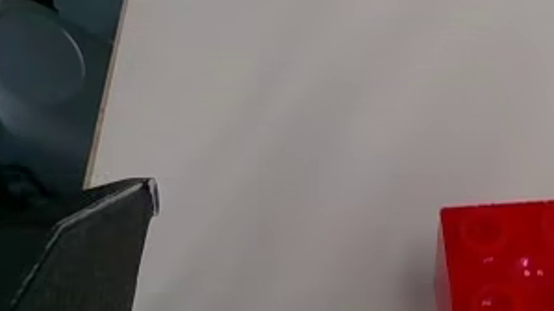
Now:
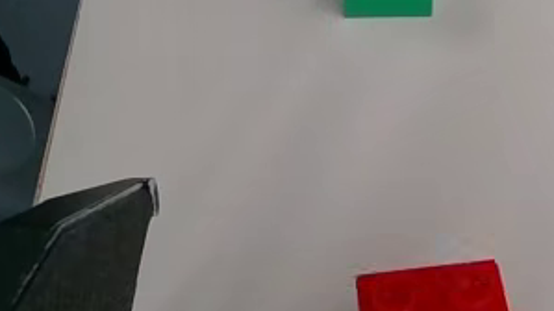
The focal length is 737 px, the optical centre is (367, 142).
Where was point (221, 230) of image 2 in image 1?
[288, 162]
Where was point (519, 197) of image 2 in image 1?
out of view
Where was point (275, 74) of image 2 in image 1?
[343, 6]
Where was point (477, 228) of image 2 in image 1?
out of view
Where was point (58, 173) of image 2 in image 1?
[120, 97]
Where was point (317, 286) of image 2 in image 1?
[388, 222]
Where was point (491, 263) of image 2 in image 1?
out of view
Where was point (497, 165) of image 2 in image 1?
out of view
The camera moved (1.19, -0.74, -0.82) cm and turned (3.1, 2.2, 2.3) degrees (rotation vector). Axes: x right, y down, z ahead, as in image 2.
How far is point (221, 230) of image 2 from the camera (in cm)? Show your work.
Same point in image 1: (288, 162)
Lens distortion: small
Corrected for the turn = (288, 162) rotated by (-3.1, -2.2, -2.3) degrees = (261, 206)
Parallax in x = 261 - 221 = 40 px
Pixels from centre = 261 - 367 = -106 px
Depth = (focal length × move right - pixels from centre × move ahead) / parallax = (737 × 1.19 - (-106) × (-0.82)) / 40 = (877.03 - 86.92) / 40 = 790.11 / 40 = 19.8 cm
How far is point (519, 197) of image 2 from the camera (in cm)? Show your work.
Same point in image 1: out of view, so can't triangulate
Depth ≈ 20.5 cm
